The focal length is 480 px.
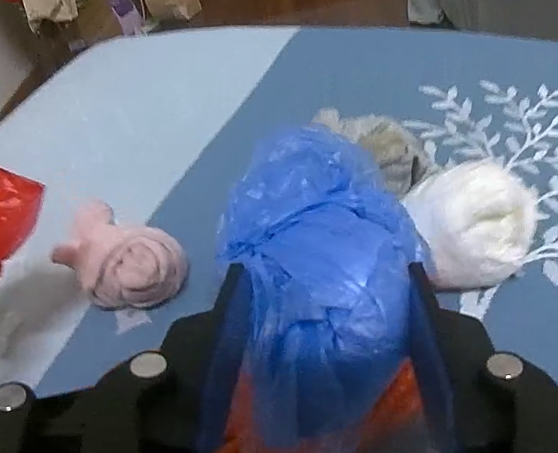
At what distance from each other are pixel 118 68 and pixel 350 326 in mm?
389

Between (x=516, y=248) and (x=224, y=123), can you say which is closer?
(x=516, y=248)

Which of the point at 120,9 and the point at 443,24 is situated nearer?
the point at 443,24

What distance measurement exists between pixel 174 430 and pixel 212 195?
195 millimetres

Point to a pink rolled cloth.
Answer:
[133, 267]

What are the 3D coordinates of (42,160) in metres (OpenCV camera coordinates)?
(-0.185, -0.046, 0.335)

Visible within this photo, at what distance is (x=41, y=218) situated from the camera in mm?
284

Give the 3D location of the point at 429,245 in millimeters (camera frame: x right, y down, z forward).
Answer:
(52, 7, 161)

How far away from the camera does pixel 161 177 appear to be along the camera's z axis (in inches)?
11.08

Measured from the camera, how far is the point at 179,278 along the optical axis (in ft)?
0.69

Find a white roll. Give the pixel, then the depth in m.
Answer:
(480, 228), 0.158 m

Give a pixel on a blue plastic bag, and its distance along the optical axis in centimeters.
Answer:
[318, 259], 11.8 centimeters

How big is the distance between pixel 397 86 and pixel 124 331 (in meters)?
0.22

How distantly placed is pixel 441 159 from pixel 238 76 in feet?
0.58

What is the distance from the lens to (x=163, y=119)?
0.33m

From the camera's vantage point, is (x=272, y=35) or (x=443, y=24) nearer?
(x=272, y=35)

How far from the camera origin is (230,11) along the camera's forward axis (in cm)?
188.6

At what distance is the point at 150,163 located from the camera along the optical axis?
294 millimetres

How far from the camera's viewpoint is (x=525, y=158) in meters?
0.22

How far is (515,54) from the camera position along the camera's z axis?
0.28 m
